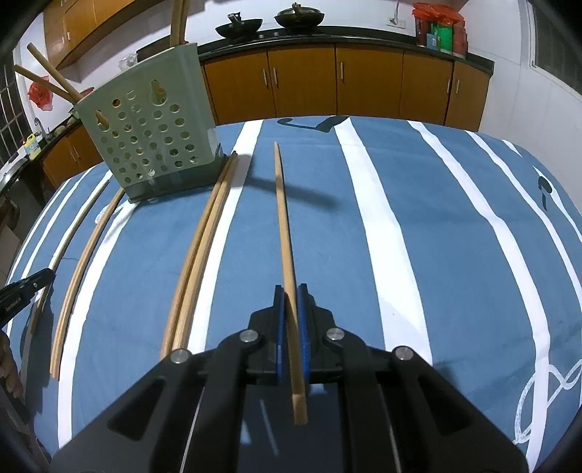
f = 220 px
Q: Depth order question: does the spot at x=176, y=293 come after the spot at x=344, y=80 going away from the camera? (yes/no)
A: no
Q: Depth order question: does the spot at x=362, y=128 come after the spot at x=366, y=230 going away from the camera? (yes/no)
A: yes
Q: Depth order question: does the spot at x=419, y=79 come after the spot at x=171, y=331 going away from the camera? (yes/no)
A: yes
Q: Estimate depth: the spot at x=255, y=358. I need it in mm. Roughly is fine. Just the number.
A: 68
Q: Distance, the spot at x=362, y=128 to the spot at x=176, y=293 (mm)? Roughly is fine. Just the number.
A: 290
